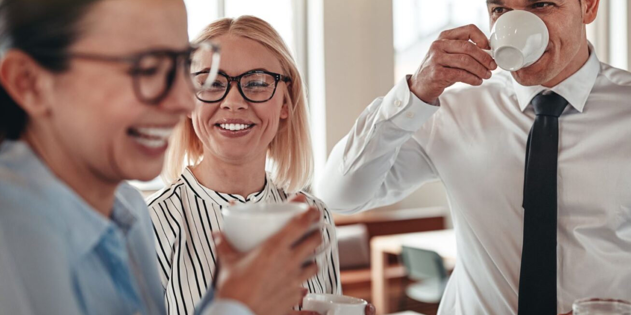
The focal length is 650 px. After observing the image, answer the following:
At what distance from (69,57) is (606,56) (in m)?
7.19

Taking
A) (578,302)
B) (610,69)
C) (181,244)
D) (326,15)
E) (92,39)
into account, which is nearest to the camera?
(92,39)

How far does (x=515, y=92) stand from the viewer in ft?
6.05

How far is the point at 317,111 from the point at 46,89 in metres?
5.46

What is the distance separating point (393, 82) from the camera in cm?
655

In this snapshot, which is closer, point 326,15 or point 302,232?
point 302,232

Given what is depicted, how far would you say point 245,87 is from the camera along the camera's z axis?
159 cm

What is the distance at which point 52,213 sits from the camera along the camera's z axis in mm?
731

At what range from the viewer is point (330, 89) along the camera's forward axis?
614 centimetres

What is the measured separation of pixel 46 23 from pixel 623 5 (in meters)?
7.10

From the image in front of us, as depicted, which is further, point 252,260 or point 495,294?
point 495,294

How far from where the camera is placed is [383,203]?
205 centimetres

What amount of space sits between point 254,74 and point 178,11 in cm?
74

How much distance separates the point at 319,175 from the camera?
257 inches

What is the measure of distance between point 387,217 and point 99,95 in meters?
5.56

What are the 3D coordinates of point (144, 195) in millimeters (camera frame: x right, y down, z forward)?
(-1503, 335, 5727)

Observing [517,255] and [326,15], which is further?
[326,15]

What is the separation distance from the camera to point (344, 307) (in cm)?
117

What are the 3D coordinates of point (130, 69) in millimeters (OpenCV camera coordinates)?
(-222, -106, 782)

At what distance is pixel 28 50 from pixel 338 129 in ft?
18.0

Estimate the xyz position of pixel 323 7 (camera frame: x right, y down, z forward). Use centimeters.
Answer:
(7, -140, 605)

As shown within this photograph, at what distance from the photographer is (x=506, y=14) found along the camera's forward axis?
1512 mm

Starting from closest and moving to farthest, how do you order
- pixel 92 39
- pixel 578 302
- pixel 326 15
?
1. pixel 92 39
2. pixel 578 302
3. pixel 326 15
